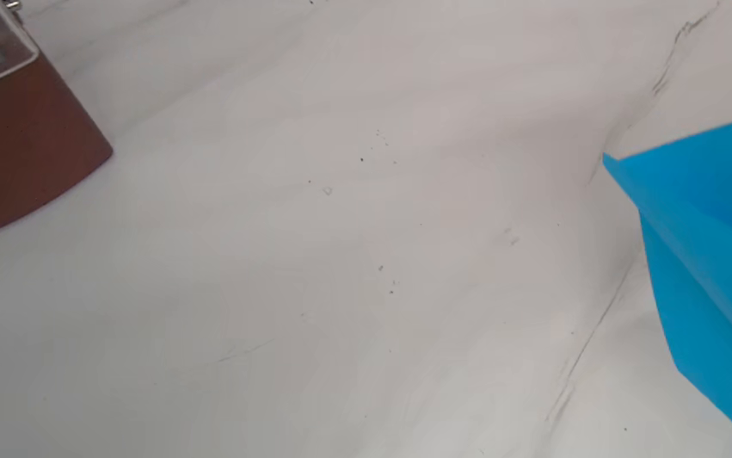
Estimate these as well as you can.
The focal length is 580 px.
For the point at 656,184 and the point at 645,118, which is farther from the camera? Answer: The point at 645,118.
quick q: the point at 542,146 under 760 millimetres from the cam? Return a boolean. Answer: True
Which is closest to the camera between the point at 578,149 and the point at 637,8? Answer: The point at 578,149.
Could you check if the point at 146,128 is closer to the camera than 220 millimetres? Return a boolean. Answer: False
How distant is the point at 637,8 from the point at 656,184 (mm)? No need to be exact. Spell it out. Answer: Three hundred millimetres.
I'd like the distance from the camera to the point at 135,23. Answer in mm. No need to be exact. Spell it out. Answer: Three hundred eighty-two millimetres.
